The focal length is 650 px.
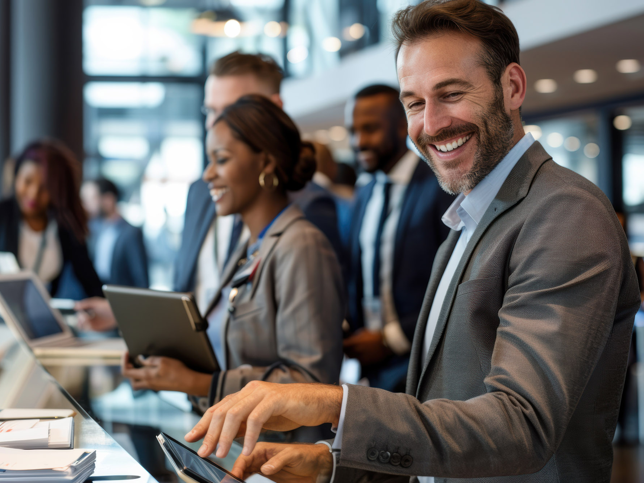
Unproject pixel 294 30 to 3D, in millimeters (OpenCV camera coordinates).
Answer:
(-485, -3720, 11457)

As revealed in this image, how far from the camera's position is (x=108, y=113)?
34.0 ft

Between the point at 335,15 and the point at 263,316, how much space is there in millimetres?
8911

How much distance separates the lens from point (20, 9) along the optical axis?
5795mm

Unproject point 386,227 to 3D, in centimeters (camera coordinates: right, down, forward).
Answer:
(28, -6, 286)

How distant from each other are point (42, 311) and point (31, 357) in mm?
305

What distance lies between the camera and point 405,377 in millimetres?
2558

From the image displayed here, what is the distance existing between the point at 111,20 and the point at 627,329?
36.1 feet

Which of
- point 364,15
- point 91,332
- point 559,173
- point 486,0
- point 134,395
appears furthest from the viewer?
point 364,15

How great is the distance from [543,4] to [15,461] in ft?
19.2

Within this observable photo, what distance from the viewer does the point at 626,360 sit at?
112 cm

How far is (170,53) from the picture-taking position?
10.7 metres

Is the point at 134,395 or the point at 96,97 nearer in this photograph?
the point at 134,395

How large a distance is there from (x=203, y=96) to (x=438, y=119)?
10036 mm

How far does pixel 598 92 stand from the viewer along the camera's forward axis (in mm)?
8751

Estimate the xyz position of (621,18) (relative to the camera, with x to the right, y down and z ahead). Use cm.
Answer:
(240, -179, 518)

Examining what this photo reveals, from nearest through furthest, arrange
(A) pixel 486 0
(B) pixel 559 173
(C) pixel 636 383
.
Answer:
(B) pixel 559 173 < (C) pixel 636 383 < (A) pixel 486 0

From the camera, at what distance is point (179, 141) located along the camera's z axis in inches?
419

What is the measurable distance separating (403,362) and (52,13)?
16.0 ft

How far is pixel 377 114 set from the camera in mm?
3064

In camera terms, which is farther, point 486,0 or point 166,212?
point 166,212

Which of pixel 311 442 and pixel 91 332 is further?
pixel 91 332

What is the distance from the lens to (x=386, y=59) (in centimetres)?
794
